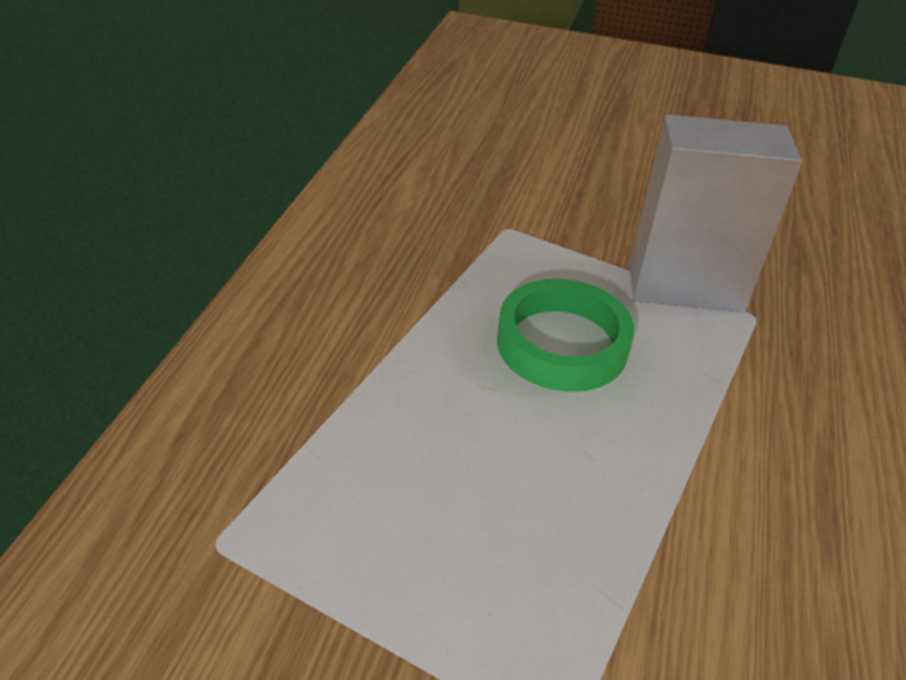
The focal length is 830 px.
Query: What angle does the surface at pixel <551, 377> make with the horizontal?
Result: 90°
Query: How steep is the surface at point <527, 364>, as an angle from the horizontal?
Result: 90°
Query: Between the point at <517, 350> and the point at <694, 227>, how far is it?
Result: 162 millimeters
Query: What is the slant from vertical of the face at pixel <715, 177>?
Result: 0°
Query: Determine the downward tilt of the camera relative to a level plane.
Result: 42°
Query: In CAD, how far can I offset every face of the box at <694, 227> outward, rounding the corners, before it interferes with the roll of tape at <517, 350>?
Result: 33 millimeters
